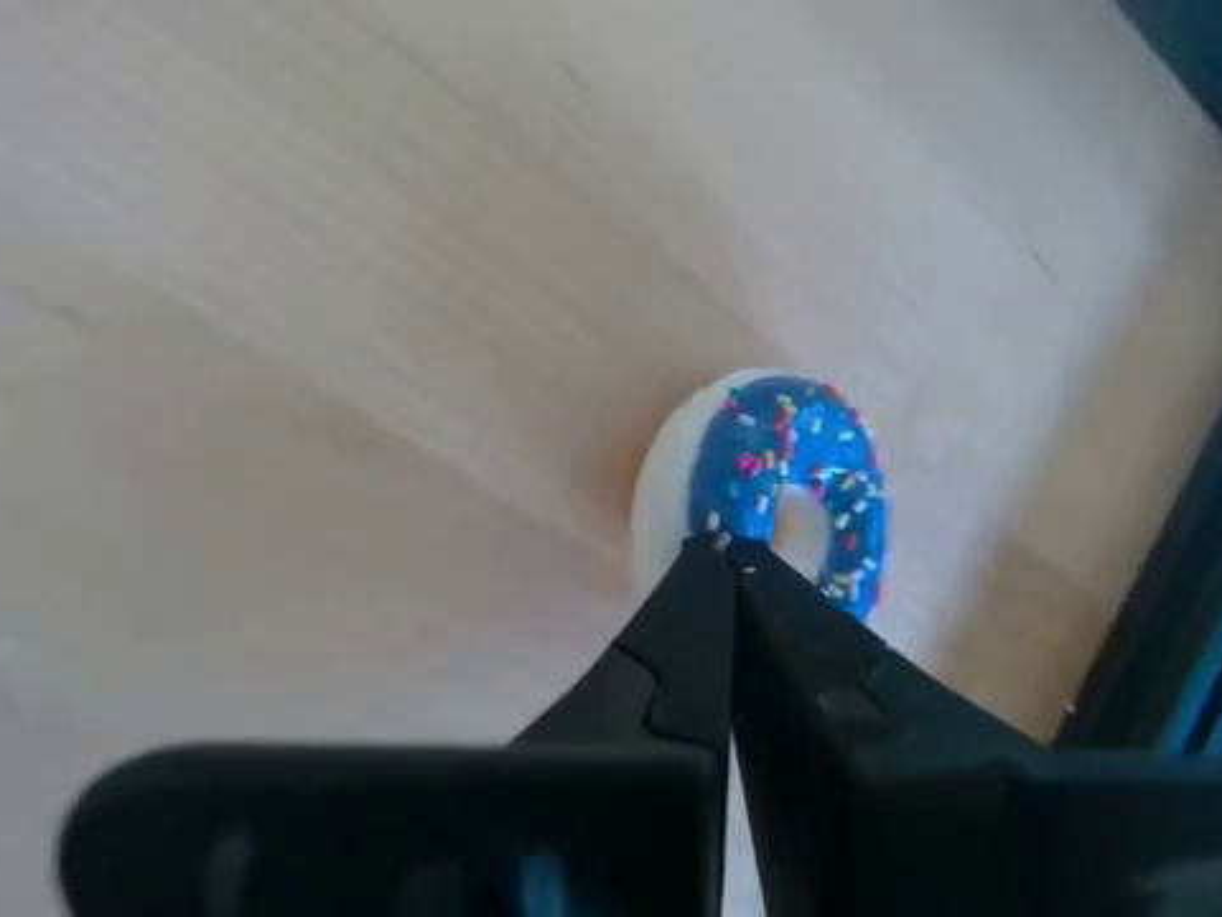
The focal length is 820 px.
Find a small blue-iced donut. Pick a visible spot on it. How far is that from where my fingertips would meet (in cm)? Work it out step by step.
Where the fingertips would meet: at (733, 599), depth ≈ 10.9 cm
Small blue-iced donut: at (762, 441), depth ≈ 12.8 cm
Forward = object depth - fingertip depth = 12.8 - 10.9 = 1.9 cm
Right of the fingertips ≈ 0.6 cm
Down from the fingertips ≈ -2.1 cm
Distance = √(forward² + right² + down²) = √(1.9² + 0.6² + (-2.1)²) = 2.9 cm
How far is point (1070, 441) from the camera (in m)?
0.177
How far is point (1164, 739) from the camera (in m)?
0.183
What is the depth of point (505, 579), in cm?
13.2
